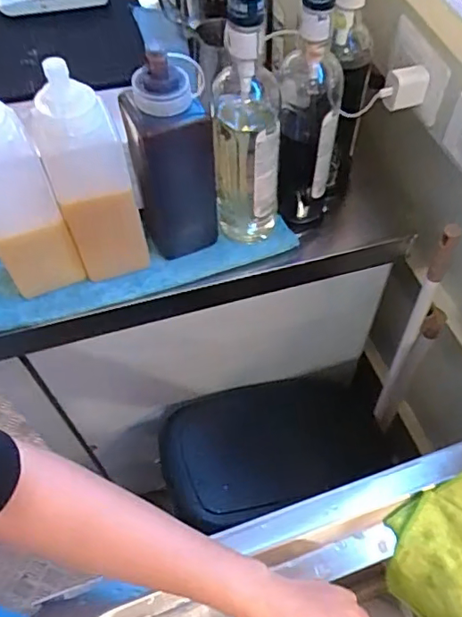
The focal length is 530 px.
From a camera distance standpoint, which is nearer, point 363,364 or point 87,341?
point 87,341

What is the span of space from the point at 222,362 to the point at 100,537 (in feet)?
1.565

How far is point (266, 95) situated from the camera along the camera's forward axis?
1.919 feet

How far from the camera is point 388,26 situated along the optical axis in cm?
68.7

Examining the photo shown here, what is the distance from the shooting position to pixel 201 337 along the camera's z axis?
0.761 meters

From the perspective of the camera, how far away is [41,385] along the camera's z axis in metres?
0.763

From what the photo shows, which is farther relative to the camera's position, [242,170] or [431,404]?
[431,404]

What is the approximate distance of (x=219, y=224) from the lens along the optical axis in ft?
2.364

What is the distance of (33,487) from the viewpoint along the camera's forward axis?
373 mm

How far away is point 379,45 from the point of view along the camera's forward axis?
2.338 feet

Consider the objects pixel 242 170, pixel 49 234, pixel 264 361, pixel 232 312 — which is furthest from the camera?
pixel 264 361

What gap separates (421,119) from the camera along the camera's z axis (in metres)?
0.668

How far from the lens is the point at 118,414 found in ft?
2.923

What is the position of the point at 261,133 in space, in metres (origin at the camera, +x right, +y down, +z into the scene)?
(0.035, -0.184, 0.588)

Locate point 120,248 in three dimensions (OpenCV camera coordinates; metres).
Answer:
(-0.126, -0.067, 0.654)

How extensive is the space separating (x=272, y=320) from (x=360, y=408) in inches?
10.43

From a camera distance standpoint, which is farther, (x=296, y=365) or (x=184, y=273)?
(x=296, y=365)

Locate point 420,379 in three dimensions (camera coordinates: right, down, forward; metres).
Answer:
(0.340, 0.127, 0.917)

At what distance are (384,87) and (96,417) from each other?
63.3 cm

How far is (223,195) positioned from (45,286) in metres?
0.245

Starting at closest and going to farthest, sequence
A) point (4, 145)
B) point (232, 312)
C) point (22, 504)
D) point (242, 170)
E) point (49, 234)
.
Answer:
point (22, 504), point (4, 145), point (49, 234), point (242, 170), point (232, 312)

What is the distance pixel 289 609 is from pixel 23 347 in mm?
452

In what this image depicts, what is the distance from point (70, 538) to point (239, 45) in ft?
1.516
